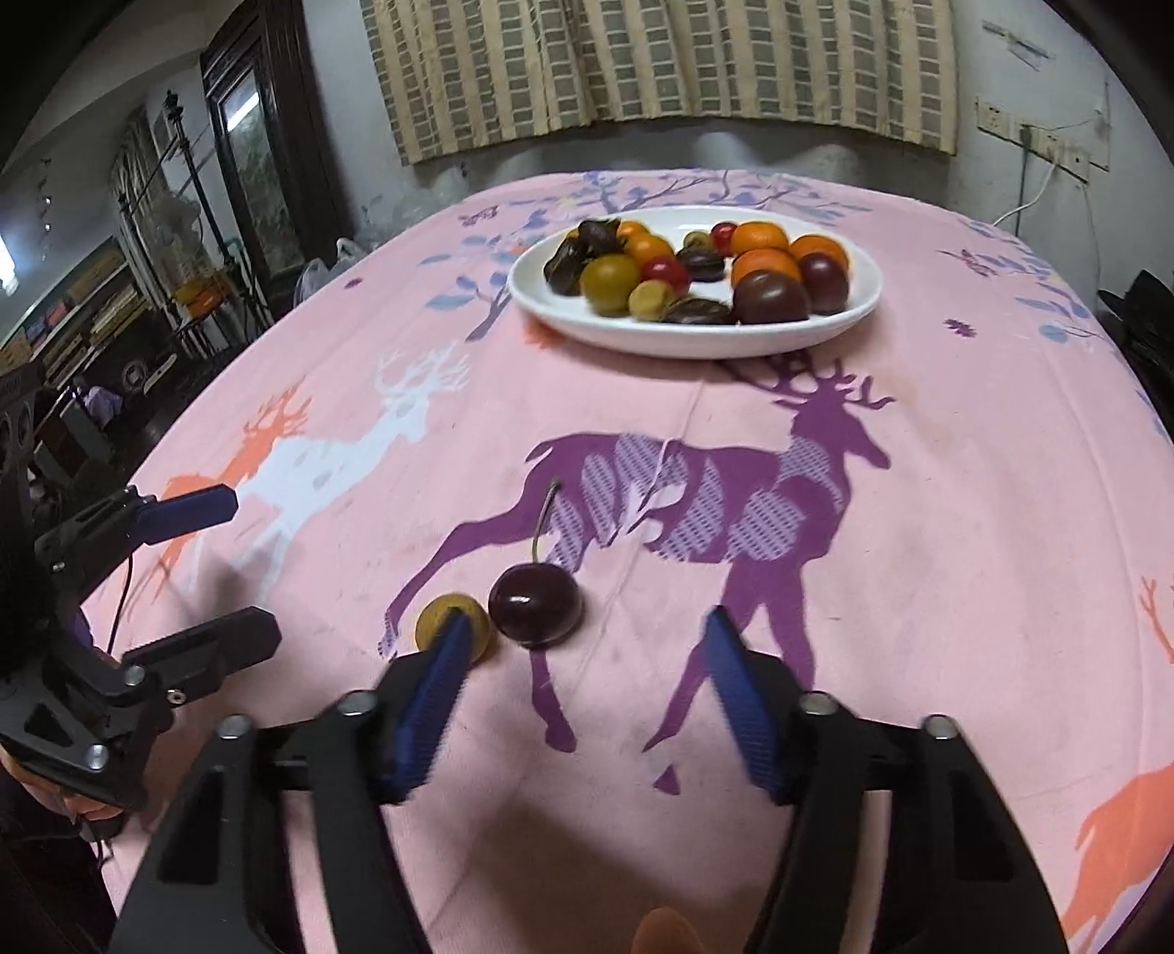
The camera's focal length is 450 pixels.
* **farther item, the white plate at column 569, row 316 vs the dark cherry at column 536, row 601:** The white plate
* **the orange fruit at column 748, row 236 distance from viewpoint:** 27.2 cm
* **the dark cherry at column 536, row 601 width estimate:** 2.9 cm
